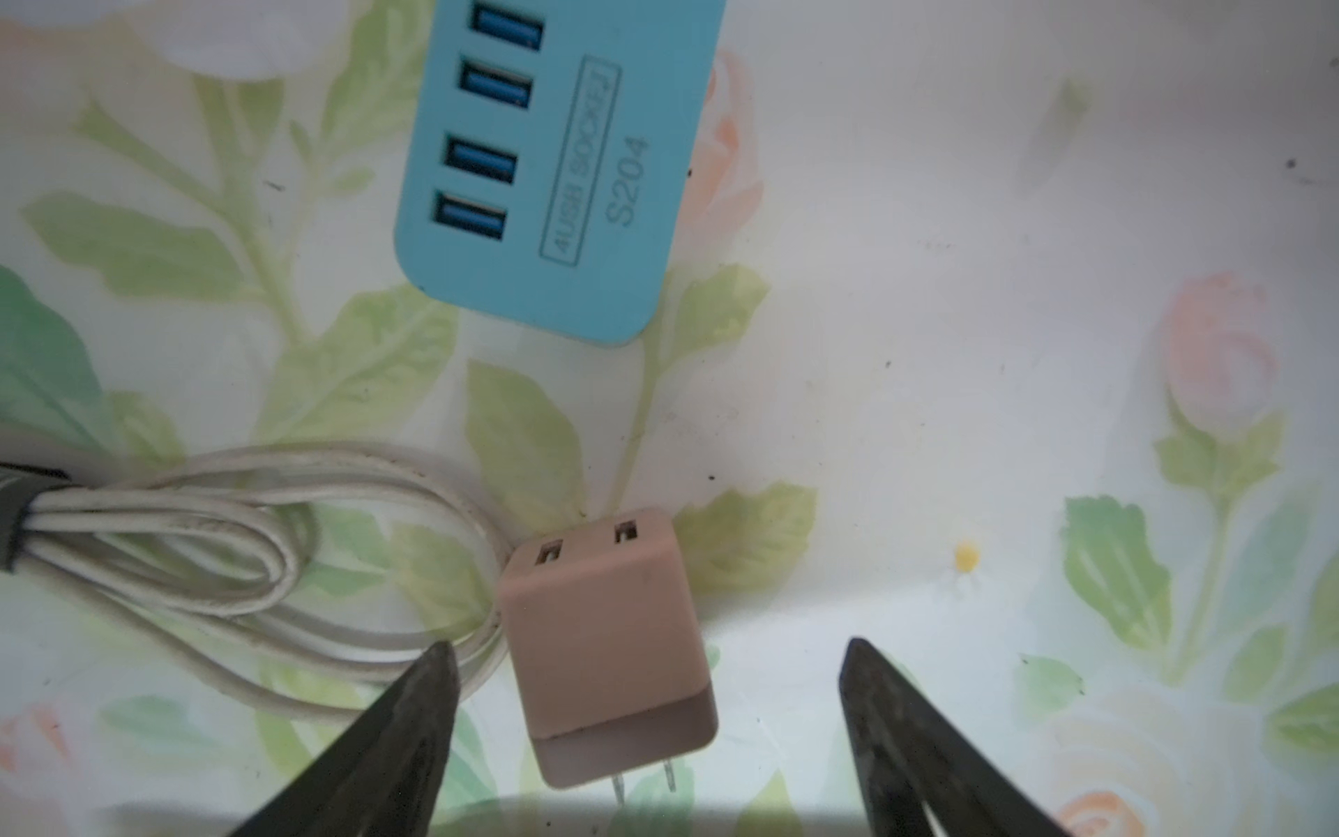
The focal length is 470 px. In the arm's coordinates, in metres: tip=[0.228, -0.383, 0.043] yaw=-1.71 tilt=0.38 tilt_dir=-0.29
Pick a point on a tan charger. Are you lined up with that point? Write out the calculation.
Tan charger: at (605, 637)
Spot straight below the gripper: (654, 650)
Gap right in the picture ≈ -0.011 m
Gap up in the picture ≈ 0.004 m
Picture right, in the arm's axes = (cos(yaw), sin(yaw)) = (cos(-1.71), sin(-1.71)) = (-0.139, -0.990)
Picture up, in the arm's axes = (-sin(yaw), cos(yaw)) = (0.990, -0.139)
Move = gap right × picture right + gap up × picture up = -0.011 × (-0.139, -0.990) + 0.004 × (0.990, -0.139) = (0.005, 0.010) m
Target = tip + move = (0.228, -0.383) + (0.005, 0.010) = (0.233, -0.373) m
Length of the move = √(0.005² + 0.010²) = 0.011 m
Lined up (within 0.02 m)? 0.011 < 0.02, so yes
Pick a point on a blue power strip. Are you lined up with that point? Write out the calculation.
Blue power strip: at (558, 166)
Spot straight below the gripper: (654, 650)
Gap right in the picture ≈ -0.017 m
Gap up in the picture ≈ 0.092 m
Picture right, in the arm's axes = (cos(yaw), sin(yaw)) = (cos(-1.71), sin(-1.71)) = (-0.139, -0.990)
Picture up, in the arm's axes = (-sin(yaw), cos(yaw)) = (0.990, -0.139)
Move = gap right × picture right + gap up × picture up = -0.017 × (-0.139, -0.990) + 0.092 × (0.990, -0.139) = (0.093, 0.004) m
Target = tip + move = (0.228, -0.383) + (0.093, 0.004) = (0.321, -0.379) m
Length of the move = √(0.093² + 0.004²) = 0.093 m
Lined up (within 0.02 m)? 0.093 ≥ 0.02, so no
